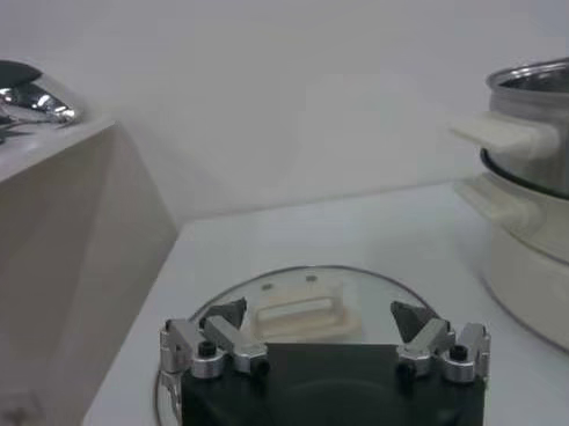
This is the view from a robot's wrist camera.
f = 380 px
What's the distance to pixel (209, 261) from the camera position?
Close to 561 millimeters.
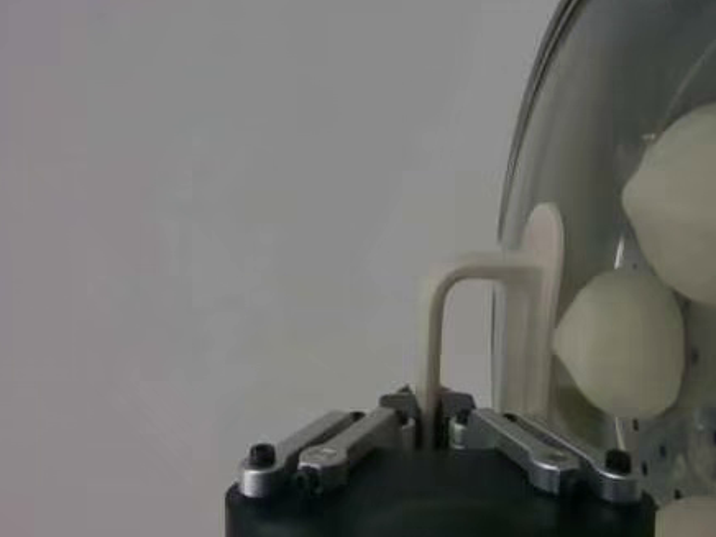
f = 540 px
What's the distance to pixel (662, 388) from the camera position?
Close to 234 millimeters.
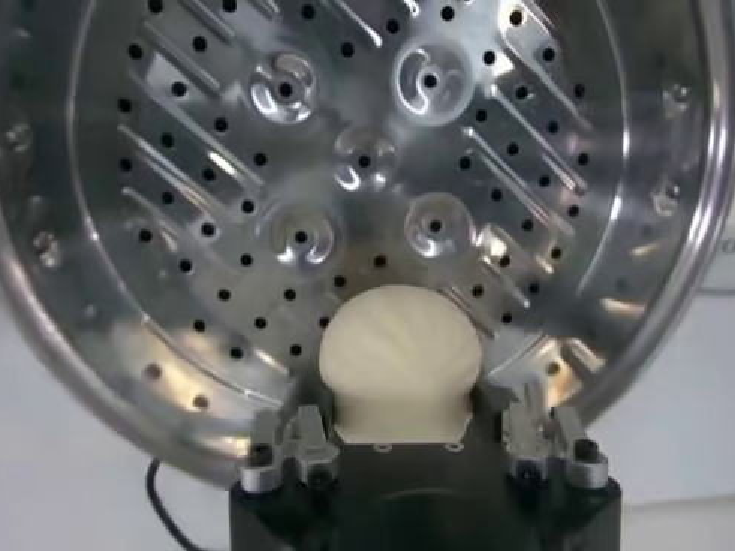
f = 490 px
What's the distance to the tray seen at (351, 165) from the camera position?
Close to 253 millimeters.
